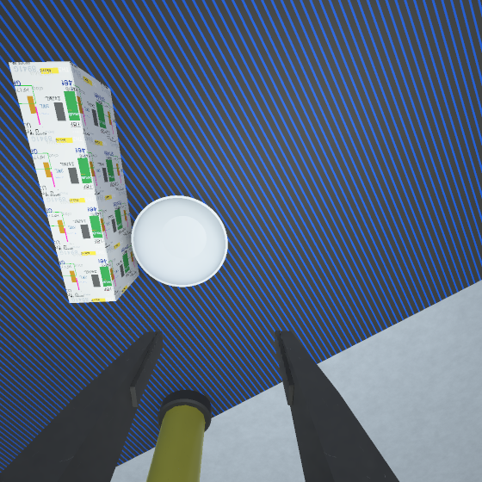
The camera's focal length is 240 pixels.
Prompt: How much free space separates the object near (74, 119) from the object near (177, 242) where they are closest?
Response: 1 cm.

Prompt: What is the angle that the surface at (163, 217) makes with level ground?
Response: 29 degrees.

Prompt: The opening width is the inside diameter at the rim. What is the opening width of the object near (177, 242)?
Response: 11 cm.

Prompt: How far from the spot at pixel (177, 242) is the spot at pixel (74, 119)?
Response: 17 cm.

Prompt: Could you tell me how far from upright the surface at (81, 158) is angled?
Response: 90 degrees.

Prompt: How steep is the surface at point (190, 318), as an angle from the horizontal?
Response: 0 degrees.

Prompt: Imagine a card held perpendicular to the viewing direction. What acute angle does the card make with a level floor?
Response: 16 degrees.

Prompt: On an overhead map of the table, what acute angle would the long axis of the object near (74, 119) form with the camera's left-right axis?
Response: 89 degrees.

